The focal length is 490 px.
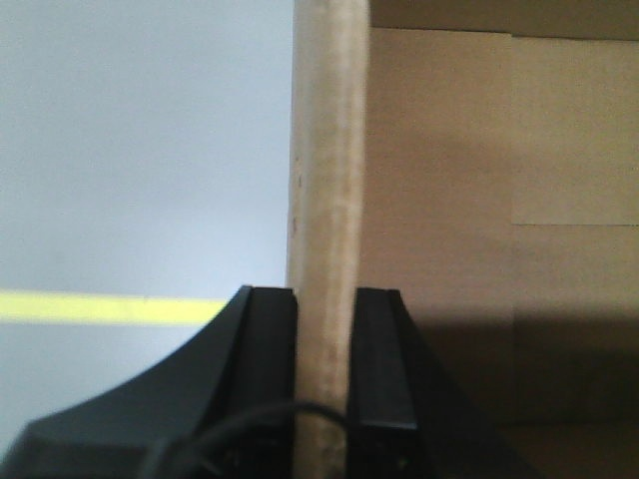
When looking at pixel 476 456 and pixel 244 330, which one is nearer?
pixel 476 456

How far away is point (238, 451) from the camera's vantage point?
0.243 ft

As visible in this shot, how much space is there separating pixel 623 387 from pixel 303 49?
323 mm

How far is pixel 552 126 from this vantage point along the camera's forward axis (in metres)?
0.323

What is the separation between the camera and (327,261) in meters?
0.081

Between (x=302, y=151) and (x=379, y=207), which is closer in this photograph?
(x=302, y=151)

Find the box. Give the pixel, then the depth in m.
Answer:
[325, 149], 0.079 m

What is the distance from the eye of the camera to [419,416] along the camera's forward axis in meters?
0.072

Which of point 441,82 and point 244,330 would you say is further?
point 441,82

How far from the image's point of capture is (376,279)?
0.303 meters

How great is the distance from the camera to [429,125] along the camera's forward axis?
0.312 m

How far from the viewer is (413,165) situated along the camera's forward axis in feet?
1.014

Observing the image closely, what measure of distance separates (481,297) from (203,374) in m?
0.268

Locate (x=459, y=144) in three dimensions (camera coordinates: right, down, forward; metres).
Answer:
(0.096, -0.045, 0.312)

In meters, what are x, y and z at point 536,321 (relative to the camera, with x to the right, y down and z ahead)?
(0.145, 0.068, 0.314)

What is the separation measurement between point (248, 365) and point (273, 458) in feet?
0.049

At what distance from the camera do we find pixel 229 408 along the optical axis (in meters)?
0.075

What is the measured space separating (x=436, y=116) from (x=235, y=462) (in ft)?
0.904
